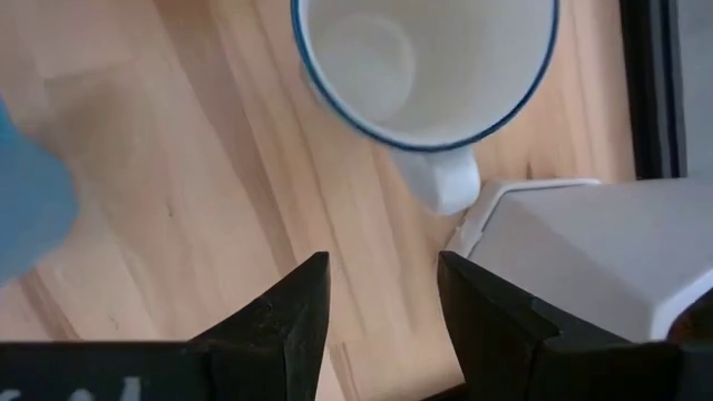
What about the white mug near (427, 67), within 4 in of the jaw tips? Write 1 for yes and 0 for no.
0

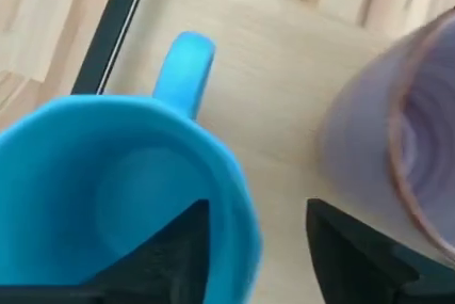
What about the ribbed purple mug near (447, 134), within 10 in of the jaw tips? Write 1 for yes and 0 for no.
1

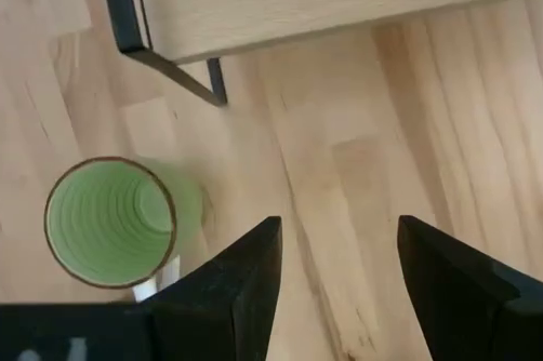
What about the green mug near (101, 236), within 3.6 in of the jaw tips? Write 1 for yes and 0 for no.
0

